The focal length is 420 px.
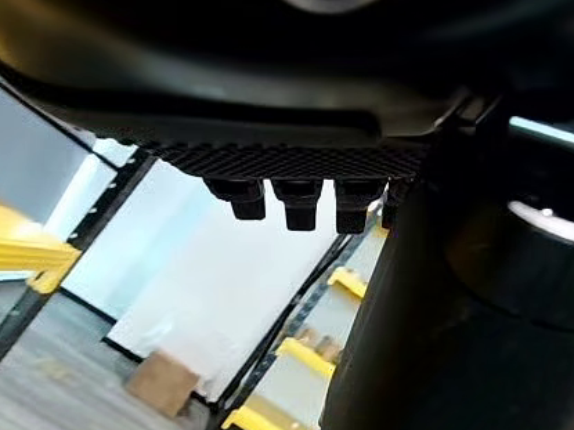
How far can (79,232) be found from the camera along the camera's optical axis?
0.77m

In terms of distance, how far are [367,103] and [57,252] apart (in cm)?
76.2

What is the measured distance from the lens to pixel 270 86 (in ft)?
0.18

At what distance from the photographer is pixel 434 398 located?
6.1 centimetres

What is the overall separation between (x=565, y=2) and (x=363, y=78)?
23 millimetres

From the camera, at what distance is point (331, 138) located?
62 millimetres

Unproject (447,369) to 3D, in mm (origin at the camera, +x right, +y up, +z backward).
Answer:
(24, -24, -59)

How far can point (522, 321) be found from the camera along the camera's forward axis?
0.05 m

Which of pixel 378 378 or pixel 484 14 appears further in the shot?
pixel 378 378

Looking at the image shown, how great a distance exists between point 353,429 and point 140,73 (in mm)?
67

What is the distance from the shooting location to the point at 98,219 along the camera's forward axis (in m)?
0.77

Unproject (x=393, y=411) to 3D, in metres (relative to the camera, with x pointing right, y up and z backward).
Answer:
(0.018, -0.033, -0.066)

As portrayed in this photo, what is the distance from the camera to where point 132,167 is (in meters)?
0.78

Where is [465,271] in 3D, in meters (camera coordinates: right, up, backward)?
(0.025, -0.008, -0.055)

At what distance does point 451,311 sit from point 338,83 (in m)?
0.04

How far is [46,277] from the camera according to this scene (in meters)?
0.74

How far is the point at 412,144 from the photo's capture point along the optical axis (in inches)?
2.49

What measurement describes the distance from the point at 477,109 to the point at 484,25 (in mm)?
12
